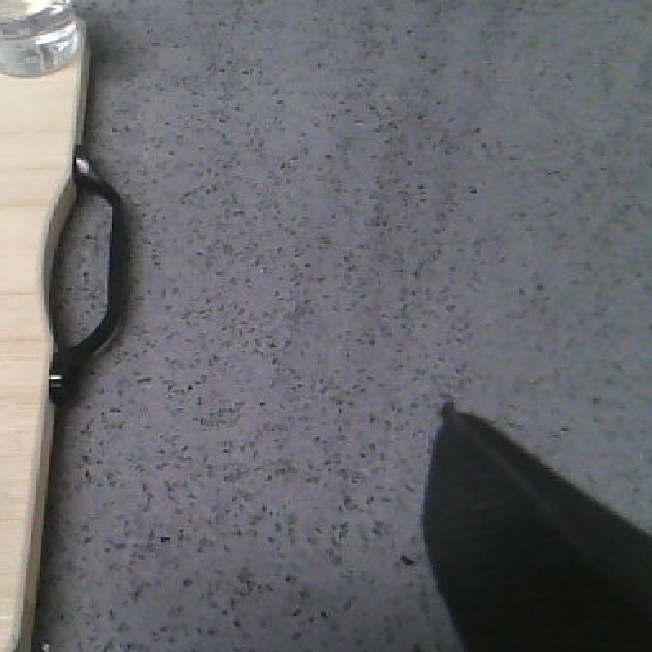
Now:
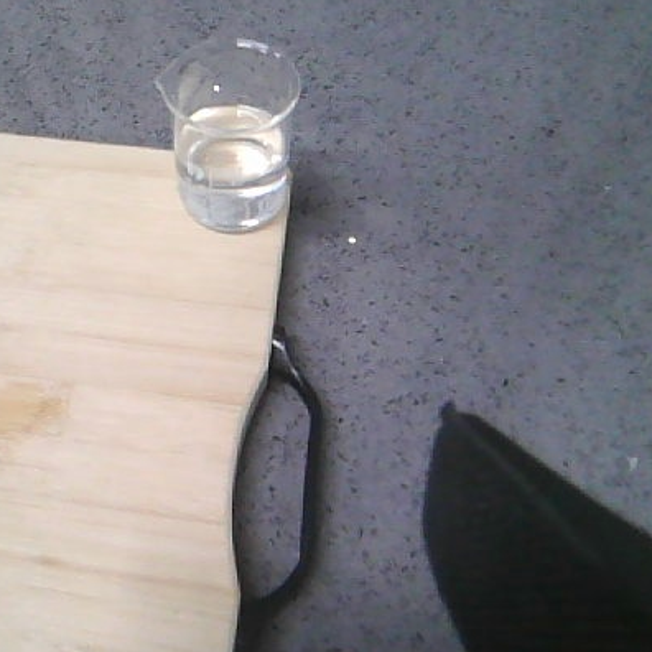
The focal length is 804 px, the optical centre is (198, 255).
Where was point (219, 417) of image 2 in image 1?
[28, 217]
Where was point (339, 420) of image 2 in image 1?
[143, 215]
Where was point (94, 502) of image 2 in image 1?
out of view
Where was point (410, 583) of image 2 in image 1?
[207, 322]
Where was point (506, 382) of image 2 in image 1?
[283, 165]
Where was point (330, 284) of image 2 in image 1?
[130, 114]
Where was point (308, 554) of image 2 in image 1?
[117, 312]
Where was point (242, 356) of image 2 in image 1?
[47, 169]
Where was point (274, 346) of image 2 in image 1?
[77, 161]
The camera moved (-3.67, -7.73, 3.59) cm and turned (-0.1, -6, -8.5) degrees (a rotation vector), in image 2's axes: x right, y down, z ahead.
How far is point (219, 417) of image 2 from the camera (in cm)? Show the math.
Same point in image 1: (28, 217)
Lens distortion: small
Without the rotation = (28, 217) rotated by (0.1, 6, 8.5) degrees = (121, 198)
Disparity in y = 198 - 417 = -219 px
Pixels from centre = 198 - 255 = -57 px
Depth = (focal length * move down - pixels from centre * move ahead) / disparity = (804 * (-7.73) - (-57) * 3.59) / (-219) = (-6214.92 - (-204.63)) / (-219) = -6010.29 / (-219) = 27.4 cm
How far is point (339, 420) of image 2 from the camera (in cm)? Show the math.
Same point in image 1: (143, 215)
Lens distortion: small
Without the rotation = (143, 215) rotated by (0.1, 6, 8.5) degrees = (234, 212)
Disparity in y = 212 - 420 = -208 px
Pixels from centre = 212 - 255 = -43 px
Depth = (focal length * move down - pixels from centre * move ahead) / disparity = (804 * (-7.73) - (-43) * 3.59) / (-208) = (-6214.92 - (-154.37)) / (-208) = -6060.55 / (-208) = 29.1 cm
